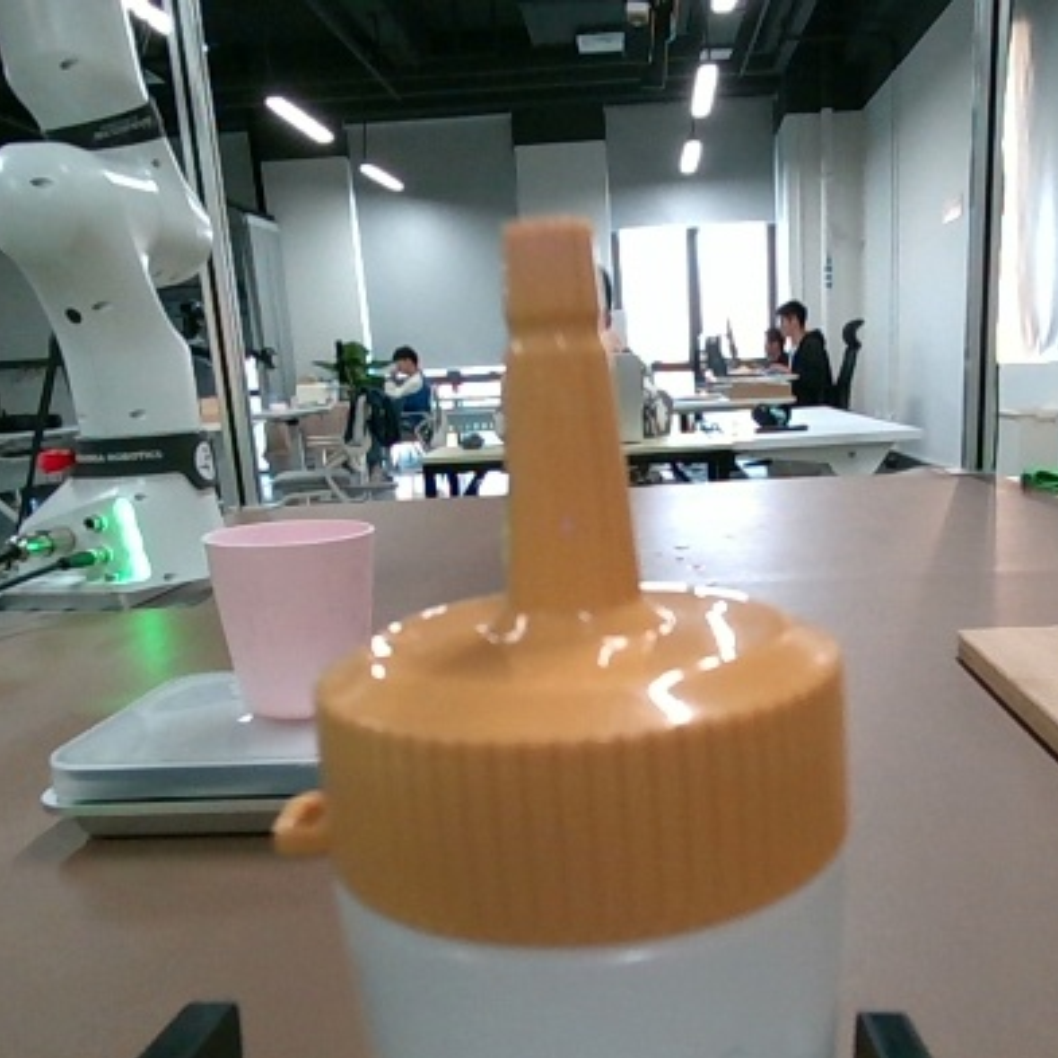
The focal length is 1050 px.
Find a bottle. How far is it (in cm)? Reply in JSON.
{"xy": [593, 935], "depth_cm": 8.5}
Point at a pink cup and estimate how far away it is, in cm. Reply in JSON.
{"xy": [292, 580], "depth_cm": 45.0}
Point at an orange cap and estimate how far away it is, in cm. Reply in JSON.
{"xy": [574, 760], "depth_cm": 8.2}
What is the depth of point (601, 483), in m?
0.099
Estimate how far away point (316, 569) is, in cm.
45.3
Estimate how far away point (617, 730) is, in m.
0.082
